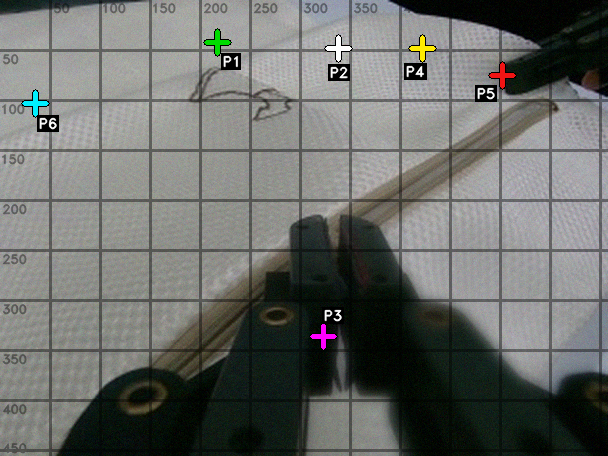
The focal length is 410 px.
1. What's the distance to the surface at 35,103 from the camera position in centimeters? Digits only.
28.1
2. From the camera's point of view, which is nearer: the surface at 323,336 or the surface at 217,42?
surface at 323,336
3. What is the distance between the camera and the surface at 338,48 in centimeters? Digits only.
31.3
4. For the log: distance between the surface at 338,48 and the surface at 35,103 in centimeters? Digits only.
22.3
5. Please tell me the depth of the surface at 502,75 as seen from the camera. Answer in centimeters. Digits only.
29.2
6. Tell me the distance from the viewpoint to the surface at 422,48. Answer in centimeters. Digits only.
31.0
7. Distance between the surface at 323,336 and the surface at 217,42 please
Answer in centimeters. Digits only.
35.8
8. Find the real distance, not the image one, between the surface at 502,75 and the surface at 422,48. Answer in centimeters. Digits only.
6.0
